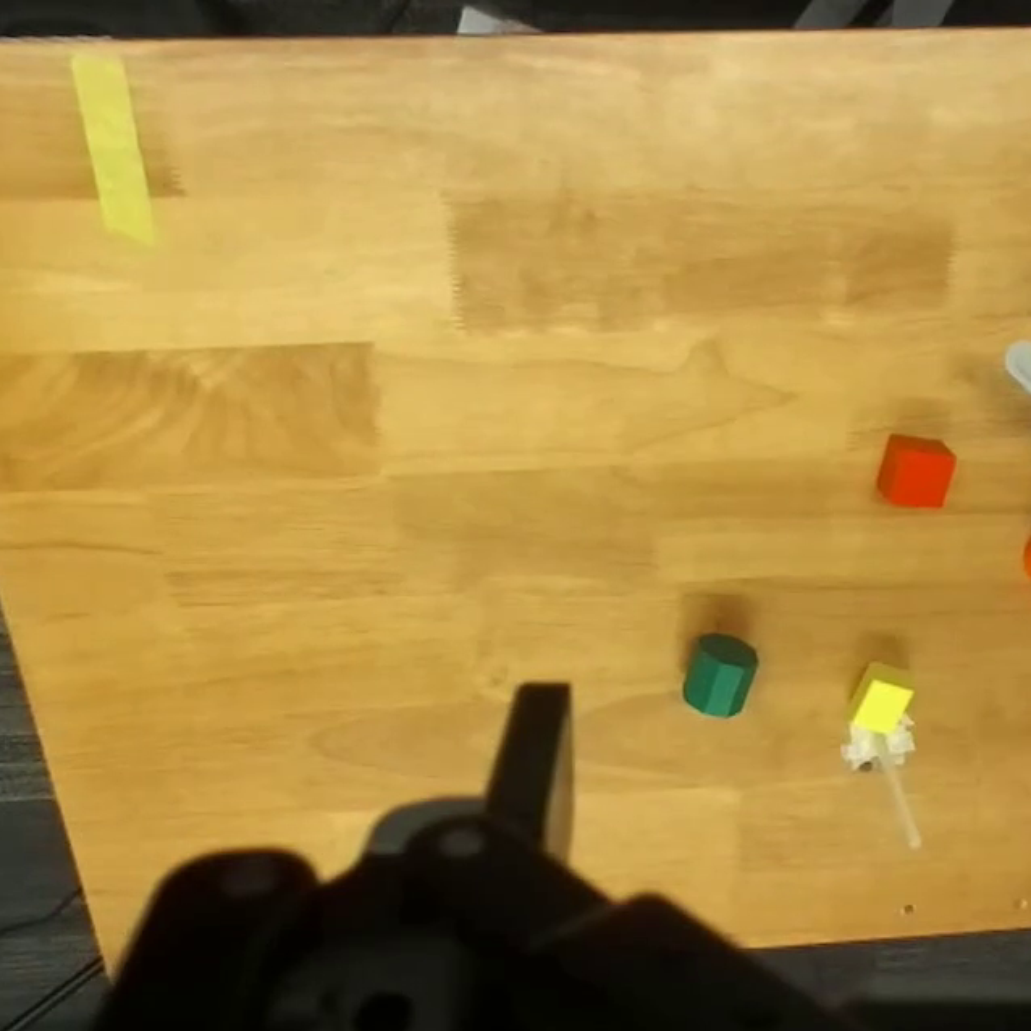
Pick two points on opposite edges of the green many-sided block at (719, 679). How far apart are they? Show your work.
True size ≈ 4.9 cm
Endpoints: (710, 715), (730, 637)
Size in pixels = √((730 − 710)² + (715 − 637)²) = 81 px
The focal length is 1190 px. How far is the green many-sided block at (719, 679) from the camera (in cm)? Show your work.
Depth = focal length × true size ÷ size in pixels = 1190 × 4.9 ÷ 81 = 72.0 cm
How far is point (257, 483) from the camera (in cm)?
66.8
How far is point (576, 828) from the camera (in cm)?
79.2
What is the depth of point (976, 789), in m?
0.812
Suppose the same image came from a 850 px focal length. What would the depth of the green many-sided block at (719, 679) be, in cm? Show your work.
Depth = focal length × true size ÷ size in pixels = 850 × 4.9 ÷ 81 = 51.4 cm
